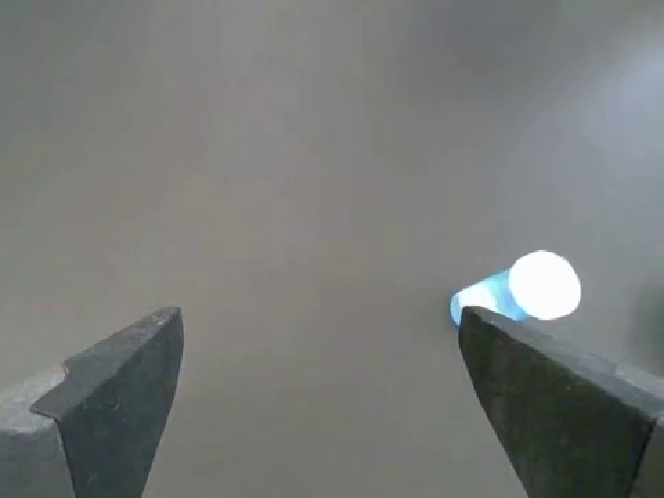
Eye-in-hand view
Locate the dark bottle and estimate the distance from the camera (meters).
The camera can't see the dark bottle from here.
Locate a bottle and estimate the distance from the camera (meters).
(523,289), 0.183 m
